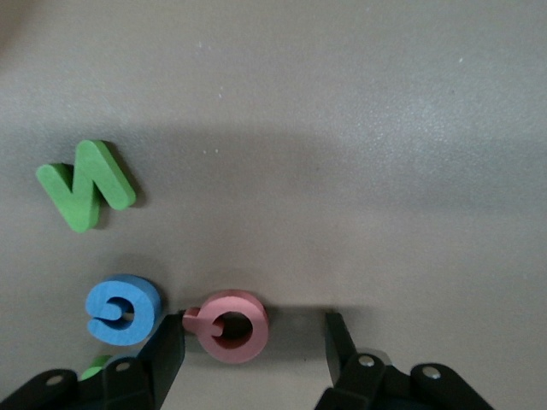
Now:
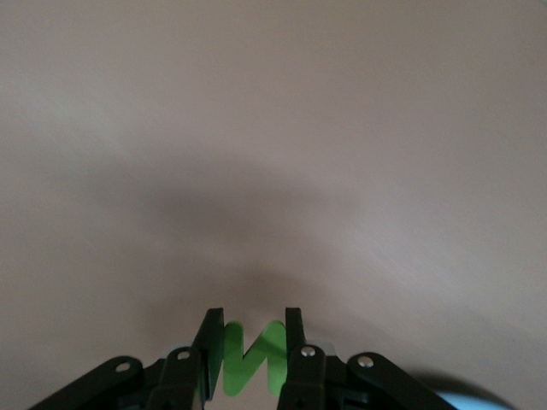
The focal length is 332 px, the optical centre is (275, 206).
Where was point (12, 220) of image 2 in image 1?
[334, 77]
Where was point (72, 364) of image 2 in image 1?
[500, 243]
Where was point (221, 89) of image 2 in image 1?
out of view
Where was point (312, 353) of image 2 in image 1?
on the gripper
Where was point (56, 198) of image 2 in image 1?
[394, 11]
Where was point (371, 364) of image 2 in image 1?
on the gripper
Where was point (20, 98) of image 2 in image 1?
out of view
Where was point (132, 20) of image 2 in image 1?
out of view
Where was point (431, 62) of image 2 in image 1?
out of view
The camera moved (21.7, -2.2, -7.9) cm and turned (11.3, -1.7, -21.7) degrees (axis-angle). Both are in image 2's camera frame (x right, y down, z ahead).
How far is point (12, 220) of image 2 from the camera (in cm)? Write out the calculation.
Same point in image 1: (334, 77)
Lens distortion: small
Corrected for the turn = (334, 77) rotated by (-11.3, 1.7, 21.7) degrees = (371, 177)
Disparity in x = 371 - 12 = 359 px
Pixels from centre = 371 - 275 = 96 px
Depth = (focal length * move right - pixels from centre * move ahead) / disparity = (332 * 21.7 - 96 * (-7.9)) / 359 = (7204.4 - (-758.4)) / 359 = 7962.8 / 359 = 22.2 cm
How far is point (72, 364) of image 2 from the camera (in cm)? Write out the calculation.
Same point in image 1: (500, 243)
Lens distortion: small
Corrected for the turn = (500, 243) rotated by (-11.3, 1.7, 21.7) degrees = (485, 404)
Disparity in x = 485 - 72 = 413 px
Pixels from centre = 485 - 275 = 210 px
Depth = (focal length * move right - pixels from centre * move ahead) / disparity = (332 * 21.7 - 210 * (-7.9)) / 413 = (7204.4 - (-1659)) / 413 = 8863.4 / 413 = 21.5 cm
